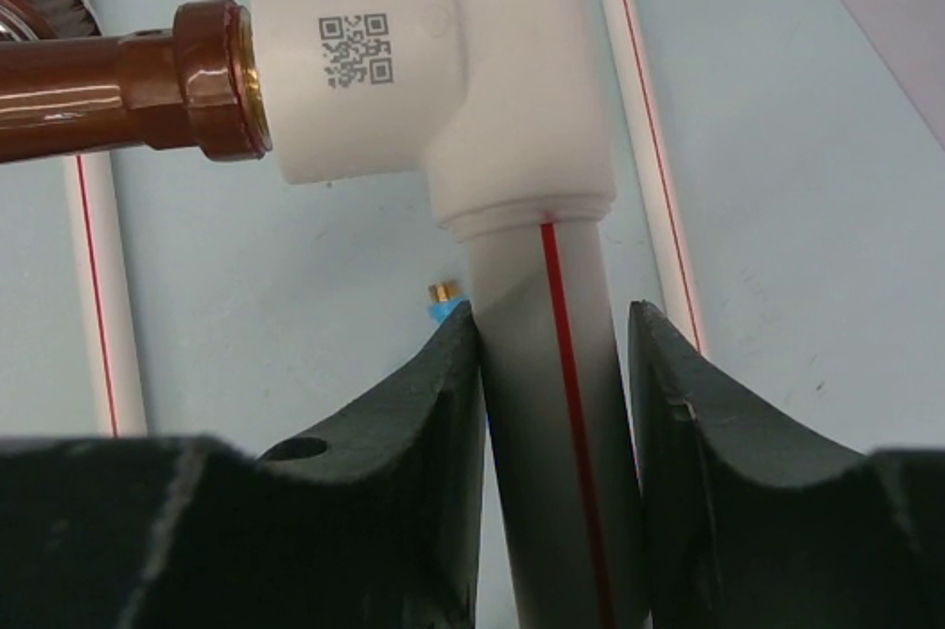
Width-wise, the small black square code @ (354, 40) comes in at 11 millimetres.
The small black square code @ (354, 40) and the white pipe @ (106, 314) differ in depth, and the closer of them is the small black square code.
